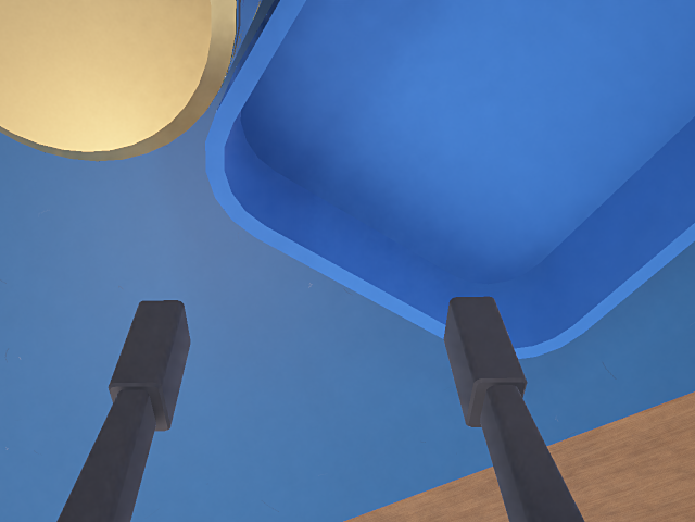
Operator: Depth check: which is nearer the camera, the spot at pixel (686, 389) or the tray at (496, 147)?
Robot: The tray at (496, 147)
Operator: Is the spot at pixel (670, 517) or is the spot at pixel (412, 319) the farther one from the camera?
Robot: The spot at pixel (670, 517)
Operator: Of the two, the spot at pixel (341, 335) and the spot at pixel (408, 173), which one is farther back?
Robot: The spot at pixel (341, 335)
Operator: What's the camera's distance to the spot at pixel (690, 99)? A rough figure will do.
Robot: ~244 millimeters
